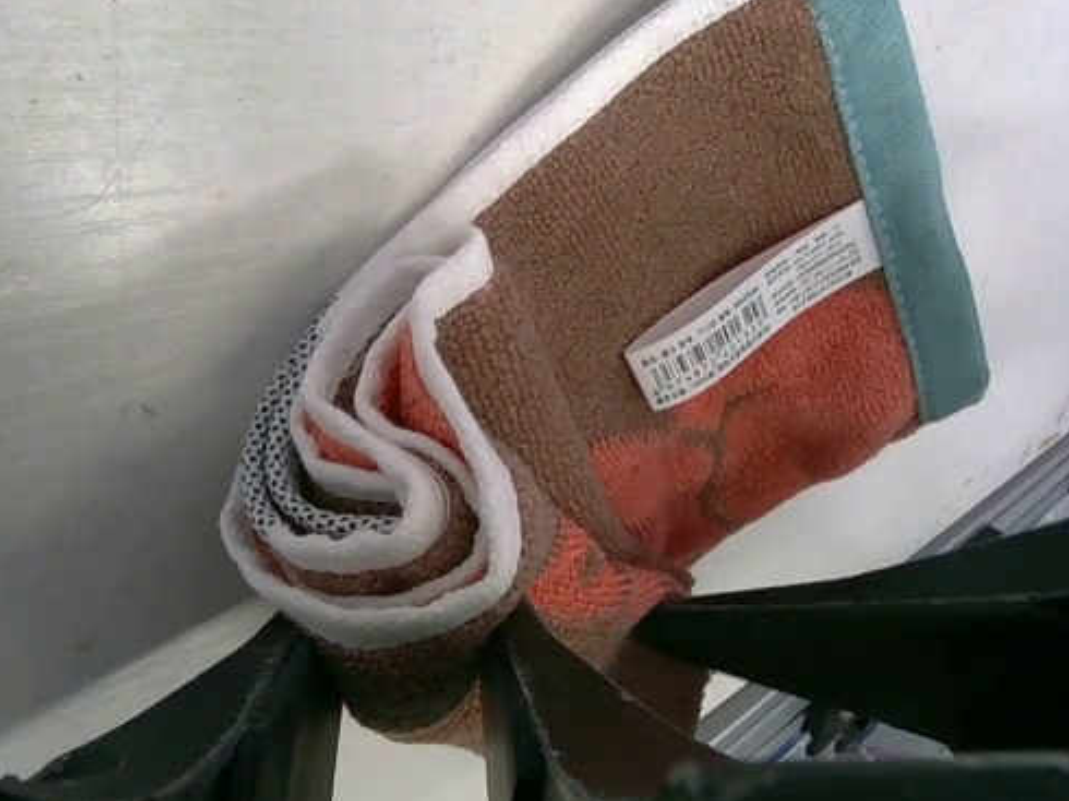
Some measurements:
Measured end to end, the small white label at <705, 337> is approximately 5 centimeters.
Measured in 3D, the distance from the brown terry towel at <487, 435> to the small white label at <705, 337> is 6 centimeters.
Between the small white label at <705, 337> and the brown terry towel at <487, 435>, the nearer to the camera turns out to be the brown terry towel.
